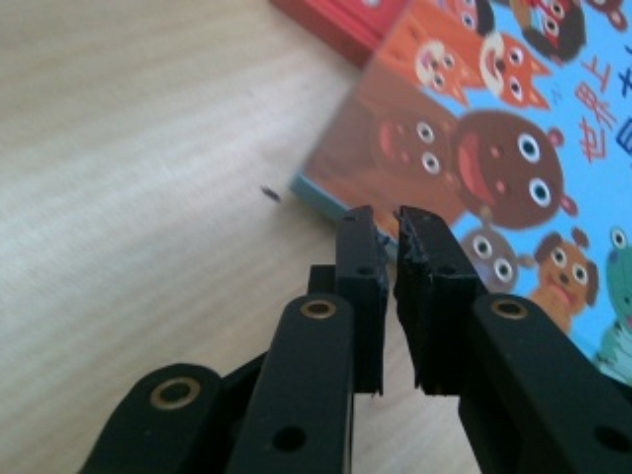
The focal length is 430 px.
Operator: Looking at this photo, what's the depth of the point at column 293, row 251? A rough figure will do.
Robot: 5 in
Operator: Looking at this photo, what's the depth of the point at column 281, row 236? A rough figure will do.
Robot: 5 in
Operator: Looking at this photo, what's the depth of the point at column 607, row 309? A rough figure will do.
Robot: 5 in
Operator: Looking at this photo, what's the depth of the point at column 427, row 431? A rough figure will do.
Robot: 5 in
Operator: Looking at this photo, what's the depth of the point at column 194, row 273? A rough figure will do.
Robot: 5 in
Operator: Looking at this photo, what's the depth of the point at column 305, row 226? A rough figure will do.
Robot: 5 in
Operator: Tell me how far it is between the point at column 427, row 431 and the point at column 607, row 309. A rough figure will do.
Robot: 3 in
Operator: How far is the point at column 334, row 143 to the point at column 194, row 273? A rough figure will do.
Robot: 2 in
